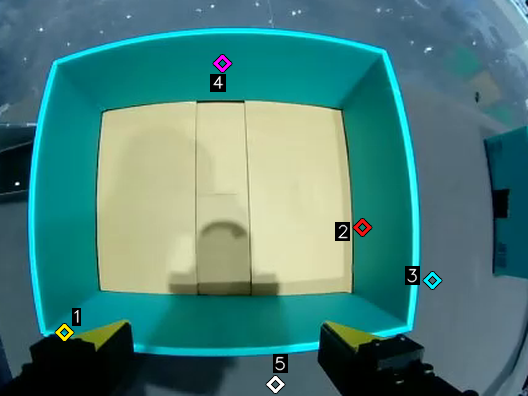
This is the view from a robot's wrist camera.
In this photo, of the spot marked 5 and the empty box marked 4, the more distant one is the spot marked 5.
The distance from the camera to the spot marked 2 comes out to 0.319 m.
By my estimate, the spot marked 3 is 0.365 m from the camera.
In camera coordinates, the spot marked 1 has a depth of 0.162 m.
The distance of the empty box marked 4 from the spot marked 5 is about 0.434 m.
